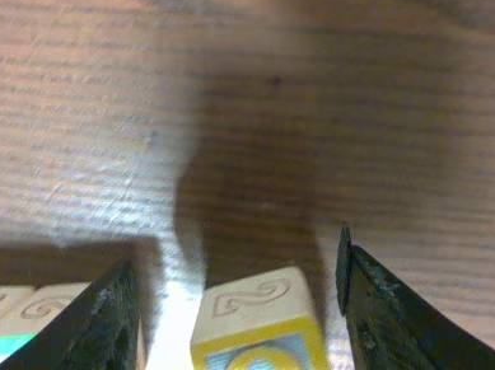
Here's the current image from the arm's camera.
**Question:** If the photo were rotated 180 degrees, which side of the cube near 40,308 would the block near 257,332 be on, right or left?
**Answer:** Left

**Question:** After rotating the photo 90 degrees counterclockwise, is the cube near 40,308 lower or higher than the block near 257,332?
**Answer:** Lower

